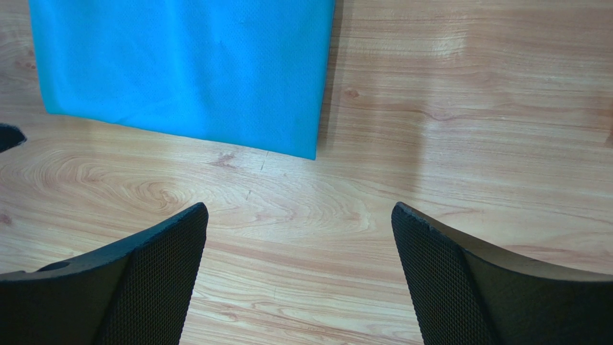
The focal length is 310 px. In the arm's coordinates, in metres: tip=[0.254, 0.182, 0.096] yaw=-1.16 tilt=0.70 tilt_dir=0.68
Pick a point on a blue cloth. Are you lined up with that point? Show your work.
Blue cloth: at (194, 68)
Where the gripper would land if it went straight down: (327, 171)
Offset right in the picture ≈ -0.087 m
Offset up in the picture ≈ 0.074 m
Picture right, in the arm's axes = (cos(yaw), sin(yaw)) = (cos(-1.16), sin(-1.16)) = (0.399, -0.917)
Picture up, in the arm's axes = (-sin(yaw), cos(yaw)) = (0.917, 0.399)
Move = offset right × picture right + offset up × picture up = -0.087 × (0.399, -0.917) + 0.074 × (0.917, 0.399) = (0.033, 0.109) m
Goal = tip + move = (0.254, 0.182) + (0.033, 0.109) = (0.287, 0.291) m
Length of the move = √(0.033² + 0.109²) = 0.114 m
Lined up (within 0.02 m)? 0.114 ≥ 0.02, so no
